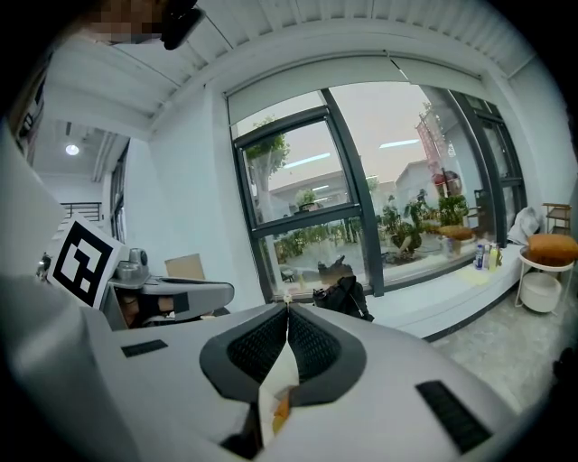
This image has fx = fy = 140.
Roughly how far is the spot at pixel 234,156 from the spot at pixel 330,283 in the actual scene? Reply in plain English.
I'd say 138.3 centimeters.

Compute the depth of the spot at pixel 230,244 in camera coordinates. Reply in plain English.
I'd say 87.7 centimeters.

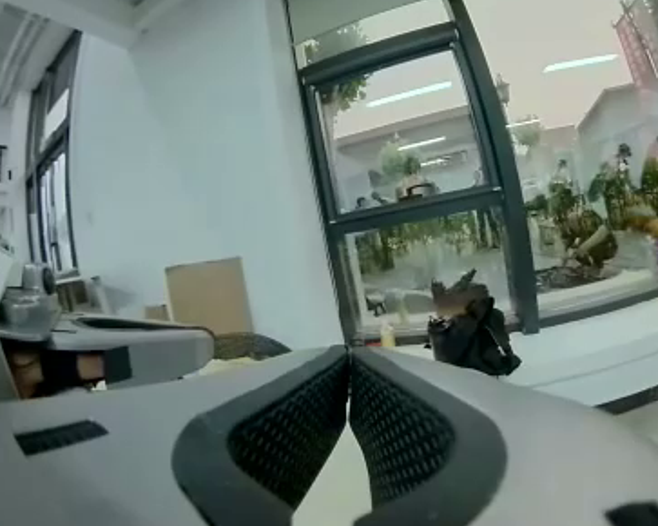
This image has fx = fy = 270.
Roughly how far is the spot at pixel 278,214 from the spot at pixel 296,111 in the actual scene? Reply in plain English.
I'd say 54.7 centimeters.

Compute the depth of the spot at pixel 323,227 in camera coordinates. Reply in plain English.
I'd say 137.8 centimeters.

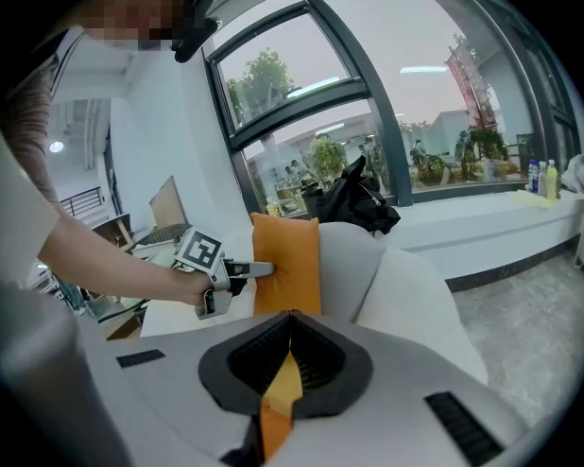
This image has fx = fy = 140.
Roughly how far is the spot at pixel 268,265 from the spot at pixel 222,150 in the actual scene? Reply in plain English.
I'd say 87.4 centimeters.

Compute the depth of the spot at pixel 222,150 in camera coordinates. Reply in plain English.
I'd say 79.6 centimeters.

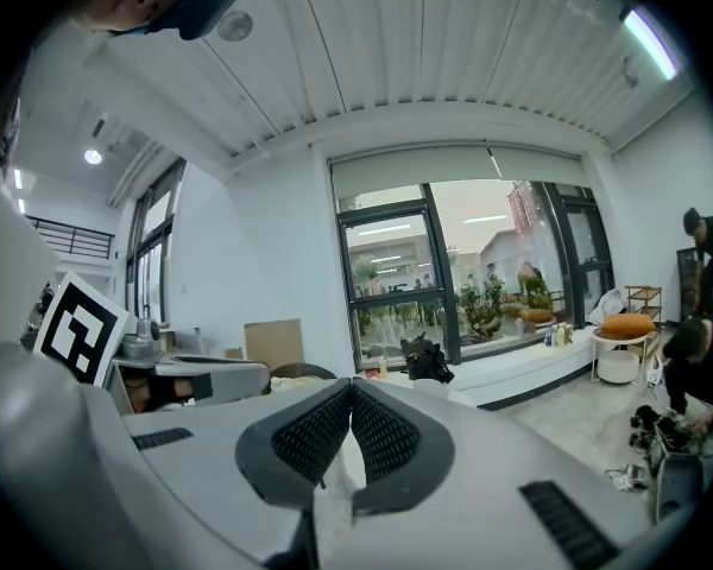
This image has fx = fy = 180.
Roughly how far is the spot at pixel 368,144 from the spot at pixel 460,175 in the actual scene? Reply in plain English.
I'd say 96.0 centimeters.

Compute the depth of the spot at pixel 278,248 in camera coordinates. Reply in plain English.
I'd say 148.4 centimeters.

